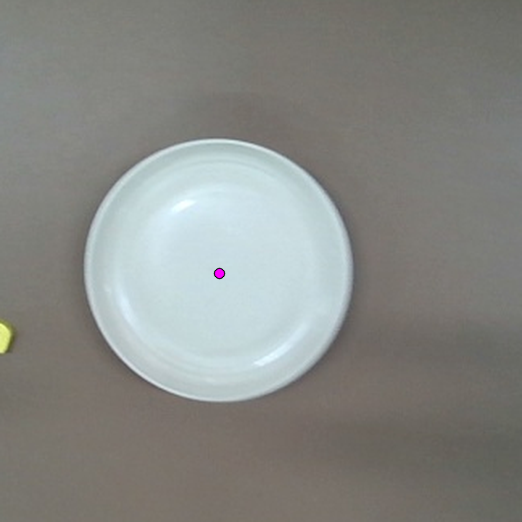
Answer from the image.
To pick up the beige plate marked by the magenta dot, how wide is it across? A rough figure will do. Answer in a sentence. Side to side, the width of the beige plate marked by the magenta dot is about 20 centimetres.
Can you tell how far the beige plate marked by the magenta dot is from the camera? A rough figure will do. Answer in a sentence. By my estimate, the beige plate marked by the magenta dot is 49 centimetres from the camera.
